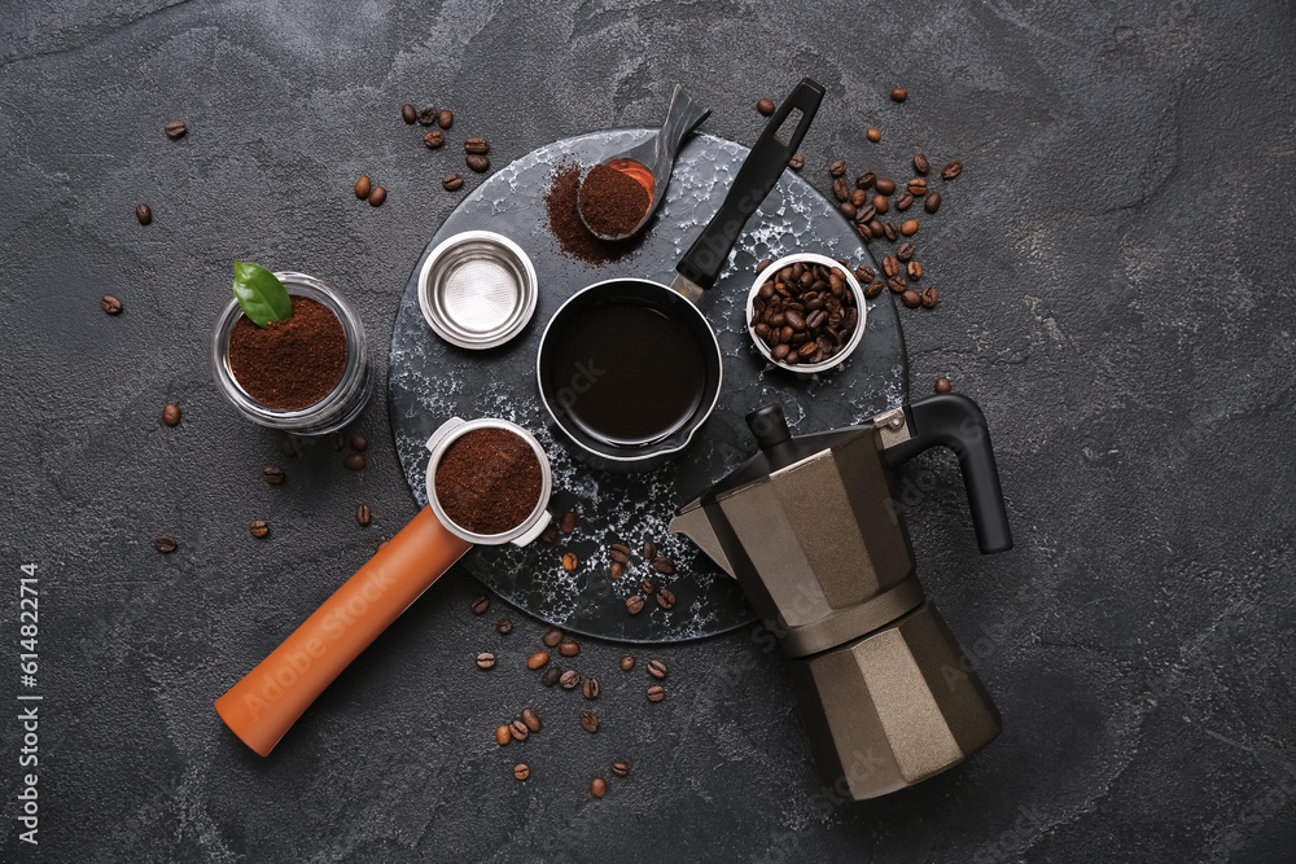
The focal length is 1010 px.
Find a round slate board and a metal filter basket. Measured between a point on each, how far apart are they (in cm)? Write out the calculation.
Round slate board: at (718, 441), depth ≈ 56.9 cm
Metal filter basket: at (477, 289), depth ≈ 58.1 cm
Offset in the image plane ≈ 16.4 cm
Depth offset = 58.1 - 56.9 = 1.2 cm
Straight-line distance = √(offset in the image plane² + depth offset²) = √(16.4² + 1.2²) = 16.4 cm
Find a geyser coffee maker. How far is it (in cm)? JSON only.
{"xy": [857, 588], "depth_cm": 48.8}
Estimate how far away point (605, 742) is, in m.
0.598
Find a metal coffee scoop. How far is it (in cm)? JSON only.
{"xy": [655, 157], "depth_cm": 56.9}
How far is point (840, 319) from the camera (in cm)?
55.3
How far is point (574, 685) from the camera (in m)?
0.594
